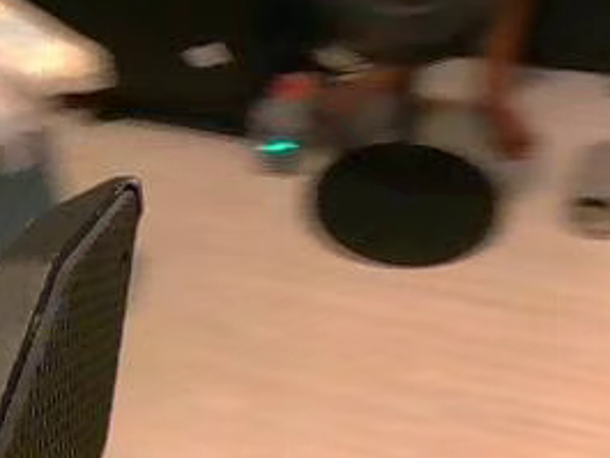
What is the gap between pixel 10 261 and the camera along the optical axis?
3.73 inches

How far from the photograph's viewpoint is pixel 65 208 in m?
0.10

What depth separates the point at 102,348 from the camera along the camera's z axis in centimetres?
9.5

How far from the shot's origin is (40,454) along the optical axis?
0.08m

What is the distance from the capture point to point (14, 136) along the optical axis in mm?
948

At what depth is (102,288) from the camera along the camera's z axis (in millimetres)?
93
